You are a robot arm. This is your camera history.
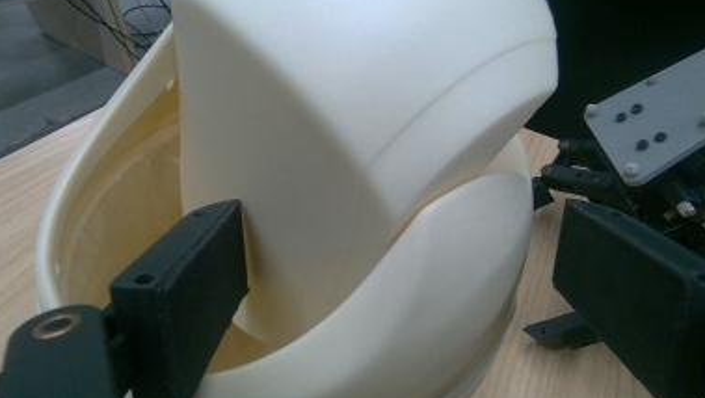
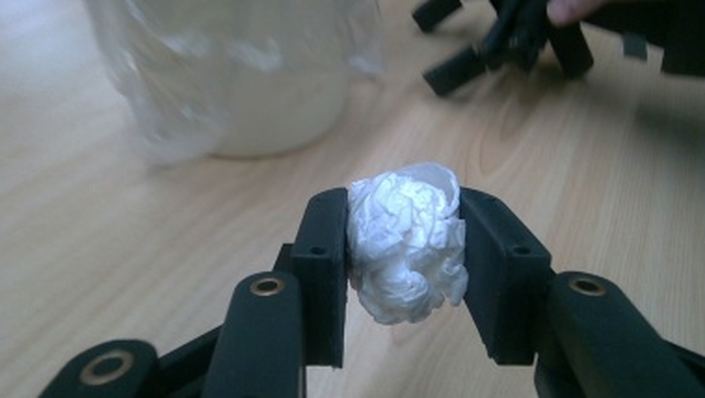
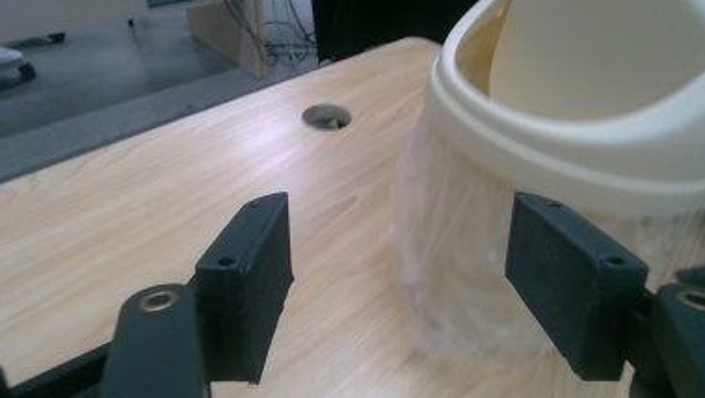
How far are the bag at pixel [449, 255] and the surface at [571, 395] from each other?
Close to 0.112 m.
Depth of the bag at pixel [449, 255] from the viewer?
About 0.195 m from the camera.
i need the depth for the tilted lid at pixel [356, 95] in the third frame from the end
0.067 m or so.
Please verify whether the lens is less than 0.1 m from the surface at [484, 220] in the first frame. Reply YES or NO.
YES.
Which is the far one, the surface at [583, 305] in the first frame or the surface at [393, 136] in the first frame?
The surface at [583, 305] in the first frame lies farther out.
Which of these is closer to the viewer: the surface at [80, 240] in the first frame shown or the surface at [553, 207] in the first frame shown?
It's the surface at [80, 240] in the first frame shown.
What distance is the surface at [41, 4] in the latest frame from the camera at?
I'd estimate 1.118 m.
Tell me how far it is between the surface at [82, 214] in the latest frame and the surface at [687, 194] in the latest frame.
They're about 0.351 m apart.
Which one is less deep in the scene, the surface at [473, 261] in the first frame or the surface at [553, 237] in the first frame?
The closer one is the surface at [473, 261] in the first frame.
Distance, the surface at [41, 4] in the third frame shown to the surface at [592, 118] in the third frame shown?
Around 1.438 m, point to point.
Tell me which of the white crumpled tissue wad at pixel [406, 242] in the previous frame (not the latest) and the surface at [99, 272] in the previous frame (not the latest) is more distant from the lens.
The surface at [99, 272] in the previous frame (not the latest) is the more distant one.
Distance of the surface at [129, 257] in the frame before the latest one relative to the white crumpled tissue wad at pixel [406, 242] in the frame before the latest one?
roughly 0.161 m
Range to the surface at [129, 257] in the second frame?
Its depth is about 0.196 m.
